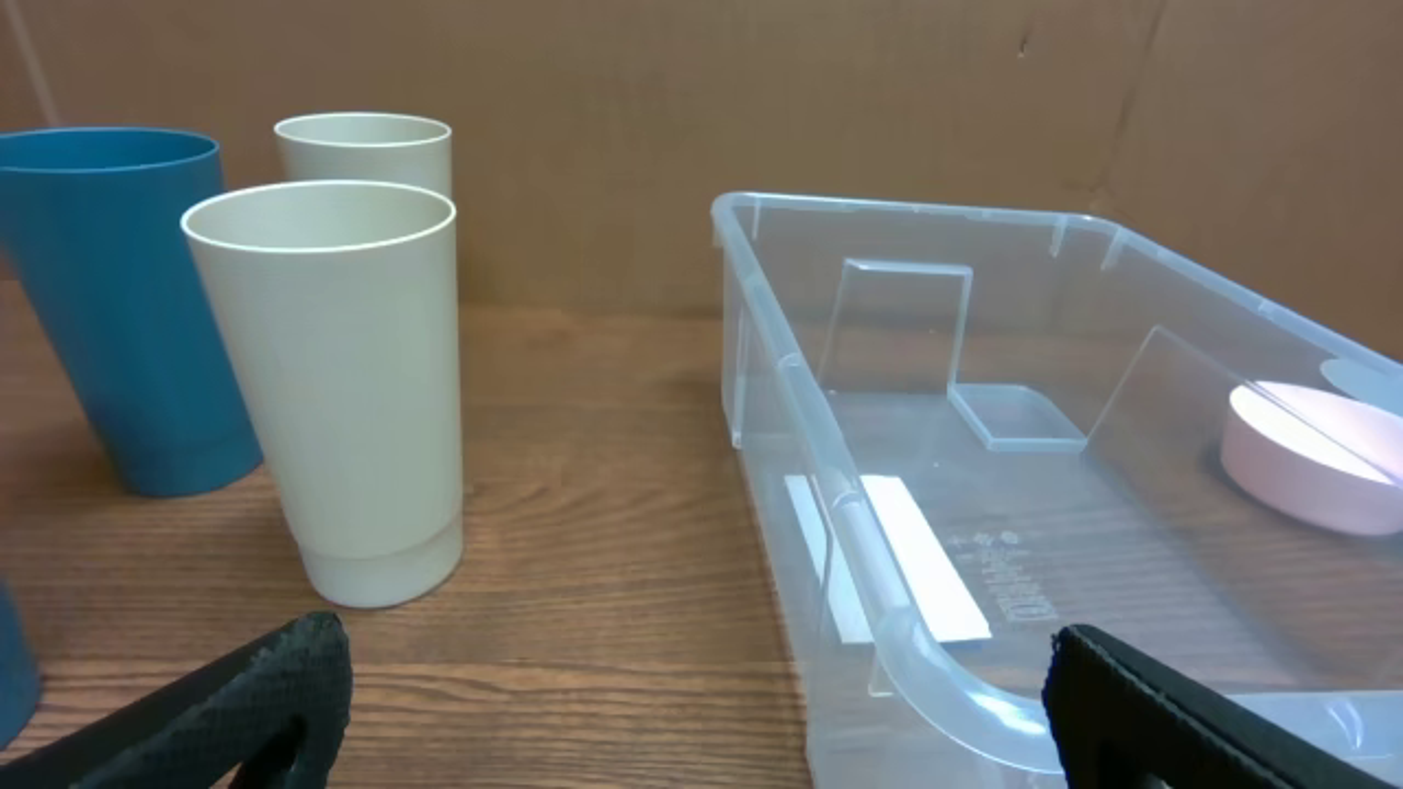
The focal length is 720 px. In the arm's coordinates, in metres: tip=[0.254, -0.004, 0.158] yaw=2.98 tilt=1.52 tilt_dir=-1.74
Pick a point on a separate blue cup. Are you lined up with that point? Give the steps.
Separate blue cup: pixel (99, 185)
Spot straight below the gripper: below the picture
Offset right in the picture ≈ -0.237 m
Offset up in the picture ≈ 0.218 m
Picture right, in the arm's axes = (cos(yaw), sin(yaw)) = (cos(2.98), sin(2.98)) = (-0.987, 0.161)
Picture up, in the arm's axes = (-sin(yaw), cos(yaw)) = (-0.161, -0.987)
Move = offset right × picture right + offset up × picture up = -0.237 × (-0.987, 0.161) + 0.218 × (-0.161, -0.987) = (0.199, -0.253) m
New position = tip + move = (0.254, -0.004) + (0.199, -0.253) = (0.453, -0.257) m
Distance to move = √(0.199² + (-0.253)²) = 0.322 m
Lined up (within 0.02 m)? 0.322 ≥ 0.02, so no
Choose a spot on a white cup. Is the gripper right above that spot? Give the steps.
White cup: pixel (323, 253)
Spot straight below the gripper: below the picture
Offset right in the picture ≈ -0.119 m
Offset up in the picture ≈ 0.150 m
Picture right, in the arm's axes = (cos(yaw), sin(yaw)) = (cos(2.98), sin(2.98)) = (-0.987, 0.161)
Picture up, in the arm's axes = (-sin(yaw), cos(yaw)) = (-0.161, -0.987)
Move = offset right × picture right + offset up × picture up = -0.119 × (-0.987, 0.161) + 0.150 × (-0.161, -0.987) = (0.093, -0.167) m
New position = tip + move = (0.254, -0.004) + (0.093, -0.167) = (0.347, -0.171) m
Distance to move = √(0.093² + (-0.167)²) = 0.191 m
Lined up (within 0.02 m)? 0.191 ≥ 0.02, so no
